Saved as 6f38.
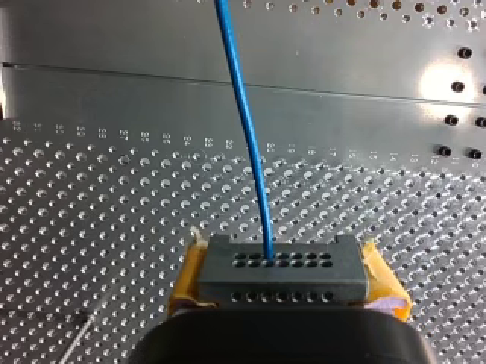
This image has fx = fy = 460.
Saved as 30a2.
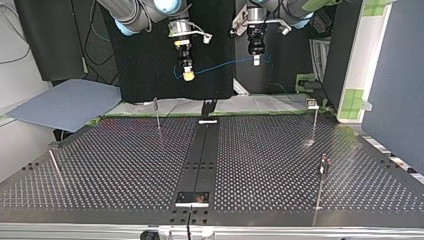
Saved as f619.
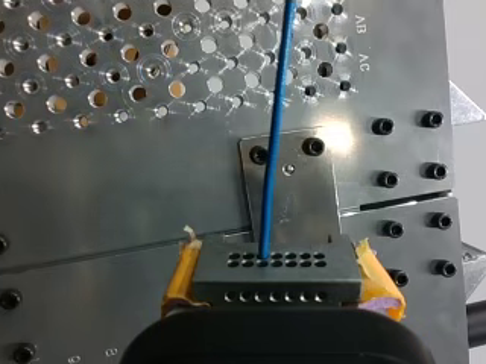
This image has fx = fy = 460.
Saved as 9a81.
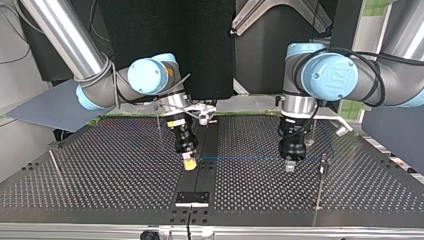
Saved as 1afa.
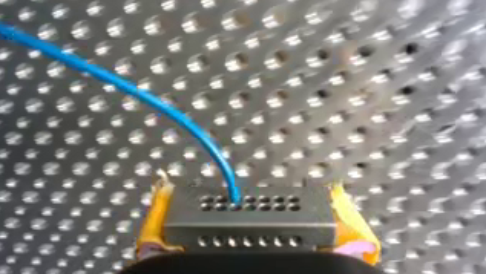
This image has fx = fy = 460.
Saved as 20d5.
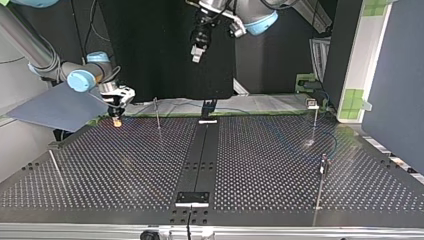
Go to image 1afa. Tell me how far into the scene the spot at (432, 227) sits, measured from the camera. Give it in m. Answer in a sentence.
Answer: The image puts the spot at (432, 227) at a depth of 0.244 meters.
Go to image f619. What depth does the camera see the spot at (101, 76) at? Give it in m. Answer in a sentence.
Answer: The spot at (101, 76) appears at a camera distance of 0.236 meters.
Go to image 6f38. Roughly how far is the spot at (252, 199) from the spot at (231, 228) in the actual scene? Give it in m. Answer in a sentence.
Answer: The estimated distance from the spot at (231, 228) to the spot at (252, 199) is 0.038 meters.
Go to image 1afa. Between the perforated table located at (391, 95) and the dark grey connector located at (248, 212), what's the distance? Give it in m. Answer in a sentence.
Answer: The distance from the perforated table located at (391, 95) to the dark grey connector located at (248, 212) is 0.131 meters.
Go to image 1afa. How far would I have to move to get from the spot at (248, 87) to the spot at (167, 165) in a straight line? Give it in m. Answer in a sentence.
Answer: Taking depth into account, the spot at (248, 87) and the spot at (167, 165) are 0.068 meters apart.
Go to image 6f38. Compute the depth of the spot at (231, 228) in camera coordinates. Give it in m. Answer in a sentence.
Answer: The distance between the lens and the spot at (231, 228) is 0.465 meters.
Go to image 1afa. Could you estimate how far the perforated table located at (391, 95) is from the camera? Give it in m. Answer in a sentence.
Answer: The camera is separated from the perforated table located at (391, 95) by 0.220 meters.
